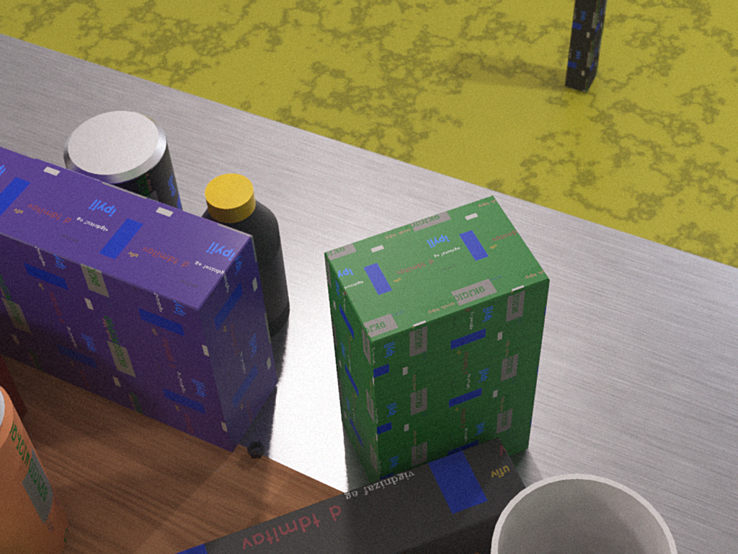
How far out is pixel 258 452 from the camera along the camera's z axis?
73.9 cm

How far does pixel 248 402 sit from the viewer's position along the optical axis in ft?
2.43

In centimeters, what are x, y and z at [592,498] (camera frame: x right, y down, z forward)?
(11.7, 11.6, 61.9)

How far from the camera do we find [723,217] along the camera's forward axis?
206.2 cm

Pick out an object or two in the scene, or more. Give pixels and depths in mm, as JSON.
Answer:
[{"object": "box", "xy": [437, 337], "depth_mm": 609}]

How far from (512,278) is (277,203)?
31.1cm

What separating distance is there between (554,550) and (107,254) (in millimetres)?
301

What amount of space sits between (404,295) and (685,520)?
240 mm

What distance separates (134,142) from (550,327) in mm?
302

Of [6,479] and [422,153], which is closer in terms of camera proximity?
[6,479]

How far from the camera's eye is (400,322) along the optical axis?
0.60 m

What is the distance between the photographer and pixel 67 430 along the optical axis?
0.76m

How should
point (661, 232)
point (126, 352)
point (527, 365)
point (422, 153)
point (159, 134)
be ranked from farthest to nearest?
1. point (422, 153)
2. point (661, 232)
3. point (159, 134)
4. point (126, 352)
5. point (527, 365)

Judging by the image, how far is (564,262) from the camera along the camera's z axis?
83.6 centimetres

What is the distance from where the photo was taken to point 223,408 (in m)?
0.71

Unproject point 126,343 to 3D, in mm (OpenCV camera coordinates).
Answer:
(-144, 40, 701)

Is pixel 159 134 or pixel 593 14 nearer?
pixel 159 134

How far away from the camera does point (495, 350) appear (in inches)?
25.21
